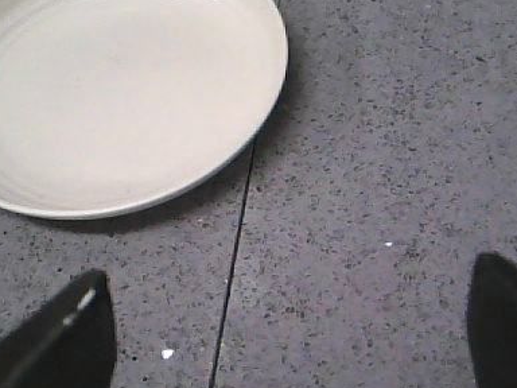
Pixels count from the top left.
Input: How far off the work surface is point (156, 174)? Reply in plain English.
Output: Its height is 0.000 m.
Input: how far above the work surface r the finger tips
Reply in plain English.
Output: The tips are 0.174 m up.
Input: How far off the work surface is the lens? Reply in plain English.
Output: The camera is at 0.286 m.
